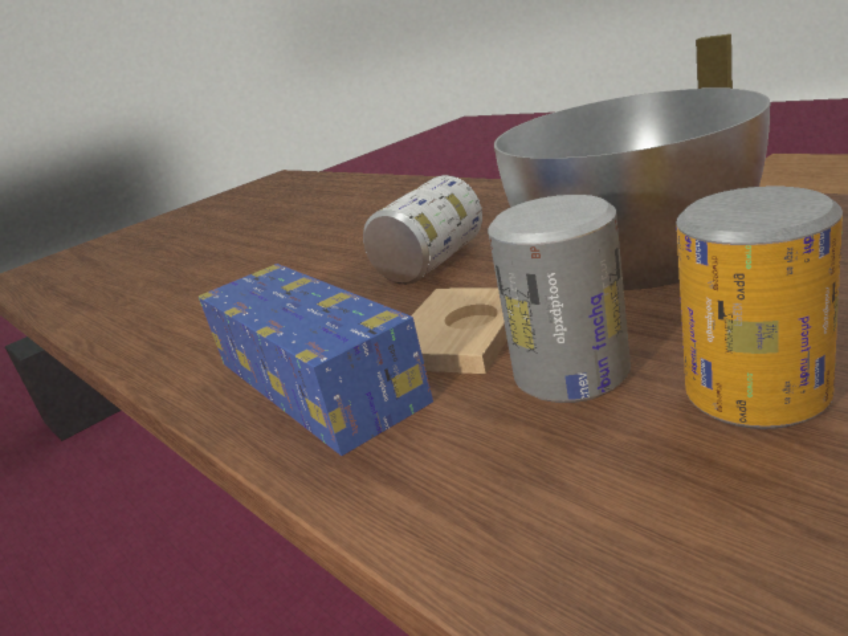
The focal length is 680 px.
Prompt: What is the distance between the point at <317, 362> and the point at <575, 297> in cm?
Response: 15.0

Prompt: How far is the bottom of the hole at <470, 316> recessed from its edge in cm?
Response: 1.0

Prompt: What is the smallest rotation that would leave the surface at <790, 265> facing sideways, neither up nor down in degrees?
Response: 0

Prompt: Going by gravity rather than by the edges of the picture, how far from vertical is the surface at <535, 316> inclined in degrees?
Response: 0

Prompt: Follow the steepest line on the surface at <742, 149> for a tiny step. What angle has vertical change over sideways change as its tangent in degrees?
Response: 86

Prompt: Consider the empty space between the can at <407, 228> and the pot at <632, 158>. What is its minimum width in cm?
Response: 5.6

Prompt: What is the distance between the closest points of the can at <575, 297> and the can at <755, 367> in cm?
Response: 3.5

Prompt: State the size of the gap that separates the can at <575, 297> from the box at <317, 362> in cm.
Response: 5.5

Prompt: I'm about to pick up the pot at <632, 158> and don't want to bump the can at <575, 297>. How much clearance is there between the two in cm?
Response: 6.4

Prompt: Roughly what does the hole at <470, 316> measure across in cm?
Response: 4.1

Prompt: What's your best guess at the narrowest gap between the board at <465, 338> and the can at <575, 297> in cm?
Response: 2.1

